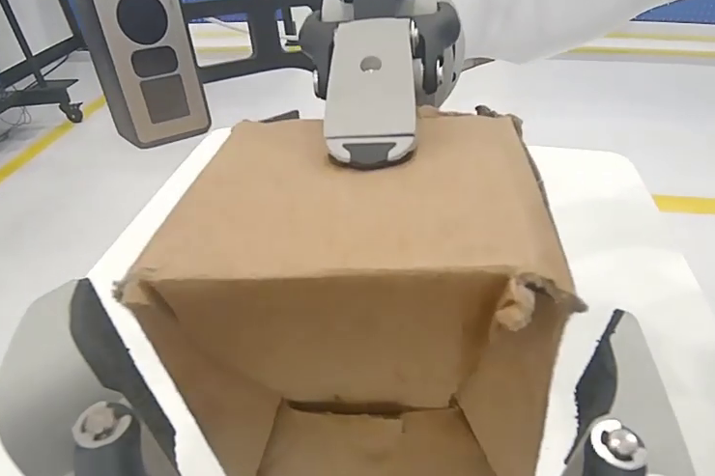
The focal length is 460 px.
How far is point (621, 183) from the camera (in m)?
0.566
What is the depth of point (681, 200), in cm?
154.0
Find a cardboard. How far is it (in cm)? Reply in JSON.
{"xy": [356, 336], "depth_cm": 8.4}
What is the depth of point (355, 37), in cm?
11.7
